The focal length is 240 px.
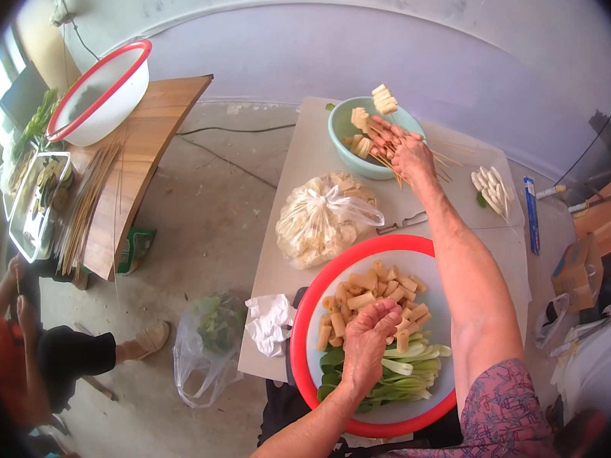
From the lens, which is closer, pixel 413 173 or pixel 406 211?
pixel 413 173

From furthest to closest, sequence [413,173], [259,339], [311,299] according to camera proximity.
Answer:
[259,339] > [311,299] > [413,173]

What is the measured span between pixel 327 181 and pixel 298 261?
0.590ft

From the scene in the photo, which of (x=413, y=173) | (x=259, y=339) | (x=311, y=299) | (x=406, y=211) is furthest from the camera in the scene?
(x=406, y=211)

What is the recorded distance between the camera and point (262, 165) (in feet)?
3.016

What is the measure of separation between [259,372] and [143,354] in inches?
21.23

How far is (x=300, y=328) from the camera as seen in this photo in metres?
0.342

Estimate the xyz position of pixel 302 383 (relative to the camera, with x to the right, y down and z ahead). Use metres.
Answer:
(-0.007, 0.237, 0.304)

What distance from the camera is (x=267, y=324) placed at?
0.430 meters

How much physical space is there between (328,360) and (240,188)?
27.77 inches

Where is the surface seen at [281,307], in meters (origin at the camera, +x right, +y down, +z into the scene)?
(-0.048, 0.154, 0.440)

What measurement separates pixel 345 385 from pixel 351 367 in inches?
1.00

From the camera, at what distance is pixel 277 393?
0.370 metres

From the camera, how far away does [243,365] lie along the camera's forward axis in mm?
425

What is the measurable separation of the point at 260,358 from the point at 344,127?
582 mm

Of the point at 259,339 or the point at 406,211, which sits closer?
the point at 259,339

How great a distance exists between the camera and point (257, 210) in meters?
0.848

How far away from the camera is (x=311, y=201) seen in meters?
0.456

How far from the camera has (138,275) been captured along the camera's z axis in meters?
0.774

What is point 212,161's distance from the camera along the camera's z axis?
930 mm

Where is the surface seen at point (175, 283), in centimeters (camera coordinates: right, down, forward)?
(-47.9, 20.3, 75.9)

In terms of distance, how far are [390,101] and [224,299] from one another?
0.706 metres
